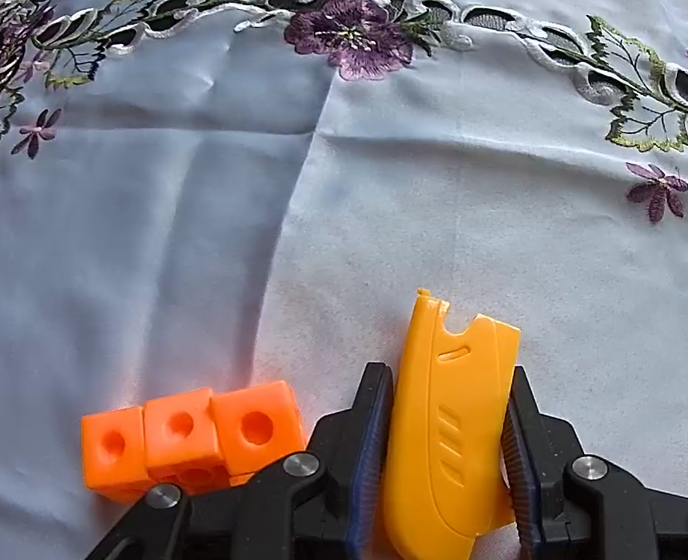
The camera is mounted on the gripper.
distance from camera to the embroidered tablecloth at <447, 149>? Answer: 15.4 cm
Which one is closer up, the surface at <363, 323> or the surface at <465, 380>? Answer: the surface at <465, 380>
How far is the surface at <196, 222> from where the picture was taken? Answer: 14.7 cm
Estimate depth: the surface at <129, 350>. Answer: 13.0 cm
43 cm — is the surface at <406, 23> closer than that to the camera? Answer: yes
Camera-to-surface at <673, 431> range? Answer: 10.9 cm
